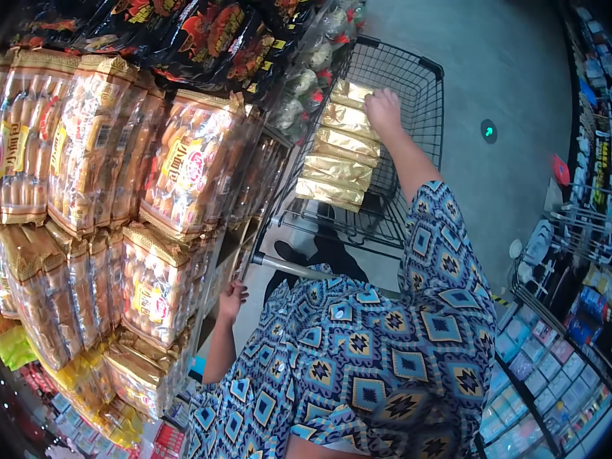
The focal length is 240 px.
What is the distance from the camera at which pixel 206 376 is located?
423 mm

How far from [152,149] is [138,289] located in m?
0.349

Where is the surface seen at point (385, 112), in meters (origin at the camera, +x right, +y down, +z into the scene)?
(0.179, -0.262, 0.460)

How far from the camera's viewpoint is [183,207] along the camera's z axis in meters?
0.493

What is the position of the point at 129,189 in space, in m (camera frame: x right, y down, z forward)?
(-0.408, -0.093, 0.425)

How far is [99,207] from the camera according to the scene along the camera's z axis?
1.116 ft

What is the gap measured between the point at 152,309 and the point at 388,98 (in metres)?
0.799

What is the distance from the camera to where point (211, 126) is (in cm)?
44.3

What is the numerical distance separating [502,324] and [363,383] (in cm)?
225.2

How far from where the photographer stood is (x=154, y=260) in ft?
1.549

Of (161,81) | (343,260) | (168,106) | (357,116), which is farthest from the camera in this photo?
(343,260)

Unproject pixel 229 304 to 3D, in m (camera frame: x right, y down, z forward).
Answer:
(-0.208, 0.202, 0.593)

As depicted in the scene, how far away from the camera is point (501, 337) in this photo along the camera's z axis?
1.336 meters

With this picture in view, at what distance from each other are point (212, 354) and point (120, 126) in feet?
1.764

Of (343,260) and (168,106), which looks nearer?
(168,106)

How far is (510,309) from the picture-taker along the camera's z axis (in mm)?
1411

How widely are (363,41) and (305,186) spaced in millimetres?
521

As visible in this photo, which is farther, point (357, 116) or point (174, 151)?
point (357, 116)

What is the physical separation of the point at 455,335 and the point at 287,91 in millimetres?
834

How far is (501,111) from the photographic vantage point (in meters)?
1.128

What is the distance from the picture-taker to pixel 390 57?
61.0 cm

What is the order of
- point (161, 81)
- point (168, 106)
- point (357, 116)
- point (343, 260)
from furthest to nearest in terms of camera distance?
point (343, 260) > point (357, 116) > point (168, 106) > point (161, 81)
